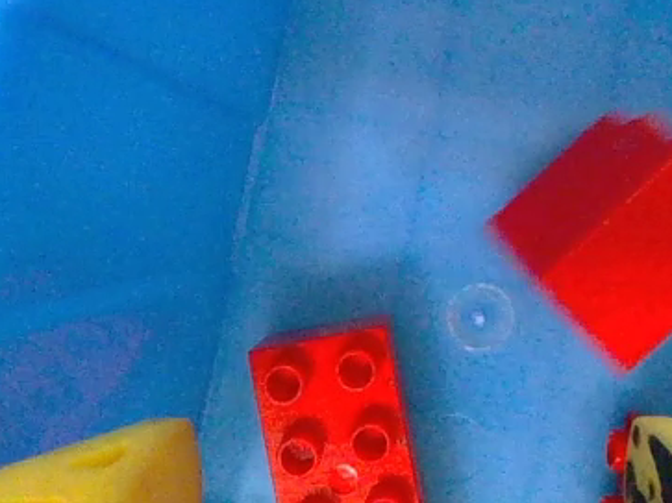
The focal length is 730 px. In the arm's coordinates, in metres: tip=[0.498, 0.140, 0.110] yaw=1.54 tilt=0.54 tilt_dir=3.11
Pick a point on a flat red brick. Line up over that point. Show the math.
Flat red brick: pixel (345, 476)
Where the gripper would land: (412, 354)
Offset right in the image ≈ -0.015 m
Offset up in the image ≈ -0.023 m
Image right, in the arm's axes = (cos(yaw), sin(yaw)) = (cos(1.54), sin(1.54)) = (0.031, 1.000)
Image up, in the arm's axes = (-sin(yaw), cos(yaw)) = (-1.000, 0.031)
Move = offset right × image right + offset up × image up = -0.015 × (0.031, 1.000) + (-0.023) × (-1.000, 0.031) = (0.023, -0.016) m
Target = tip + move = (0.498, 0.140) + (0.023, -0.016) = (0.521, 0.124) m
Distance to move = √(0.023² + (-0.016)²) = 0.028 m
Lined up before moving (within 0.02 m)? 0.028 ≥ 0.02, so no
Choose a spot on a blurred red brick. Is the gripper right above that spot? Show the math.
Blurred red brick: pixel (626, 235)
Where the gripper would land: (412, 354)
Offset right in the image ≈ 0.038 m
Offset up in the image ≈ 0.028 m
Image right, in the arm's axes = (cos(yaw), sin(yaw)) = (cos(1.54), sin(1.54)) = (0.031, 1.000)
Image up, in the arm's axes = (-sin(yaw), cos(yaw)) = (-1.000, 0.031)
Move = offset right × image right + offset up × image up = 0.038 × (0.031, 1.000) + 0.028 × (-1.000, 0.031) = (-0.027, 0.039) m
Target = tip + move = (0.498, 0.140) + (-0.027, 0.039) = (0.471, 0.179) m
Distance to move = √((-0.027)² + 0.039²) = 0.047 m
Lined up (within 0.02 m)? 0.047 ≥ 0.02, so no
